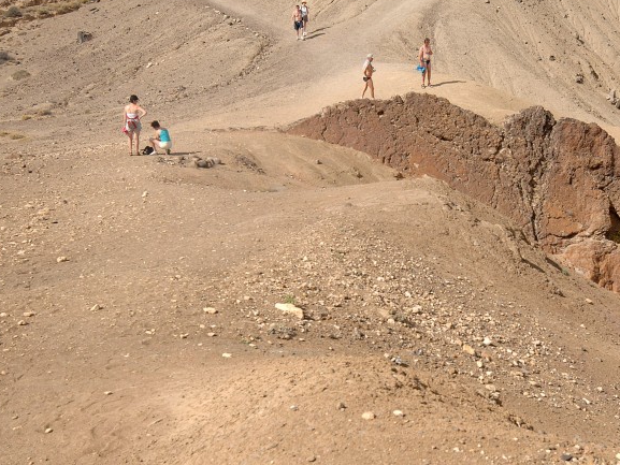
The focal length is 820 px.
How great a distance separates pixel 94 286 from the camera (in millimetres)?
10621

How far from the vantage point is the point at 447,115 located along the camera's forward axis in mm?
17111

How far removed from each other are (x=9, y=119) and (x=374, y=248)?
800 inches

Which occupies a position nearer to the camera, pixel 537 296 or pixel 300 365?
pixel 300 365

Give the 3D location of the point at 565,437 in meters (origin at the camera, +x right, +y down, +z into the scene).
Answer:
(2.34, 1.88, 7.24)

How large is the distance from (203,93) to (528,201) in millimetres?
15063

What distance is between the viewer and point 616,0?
108 feet

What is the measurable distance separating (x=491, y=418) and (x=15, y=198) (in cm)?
1011

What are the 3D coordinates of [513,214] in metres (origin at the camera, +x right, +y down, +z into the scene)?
(4.04, -0.37, 16.17)

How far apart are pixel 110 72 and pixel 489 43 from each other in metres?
14.1

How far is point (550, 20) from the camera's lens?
30.9m

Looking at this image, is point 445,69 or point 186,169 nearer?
point 186,169

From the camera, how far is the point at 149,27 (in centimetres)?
3609

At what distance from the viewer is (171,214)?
13.4 m

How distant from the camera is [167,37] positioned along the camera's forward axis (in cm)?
3476

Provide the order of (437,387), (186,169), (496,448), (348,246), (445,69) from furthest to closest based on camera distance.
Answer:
1. (445,69)
2. (186,169)
3. (348,246)
4. (437,387)
5. (496,448)

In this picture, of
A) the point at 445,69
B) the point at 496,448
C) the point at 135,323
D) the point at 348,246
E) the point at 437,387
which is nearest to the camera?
the point at 496,448

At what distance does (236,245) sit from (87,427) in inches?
175

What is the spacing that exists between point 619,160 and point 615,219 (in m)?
1.16

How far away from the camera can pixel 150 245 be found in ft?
40.0

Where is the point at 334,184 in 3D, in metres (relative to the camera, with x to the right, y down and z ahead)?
(0.53, -0.97, 17.17)

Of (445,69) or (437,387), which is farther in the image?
(445,69)

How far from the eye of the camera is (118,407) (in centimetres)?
776
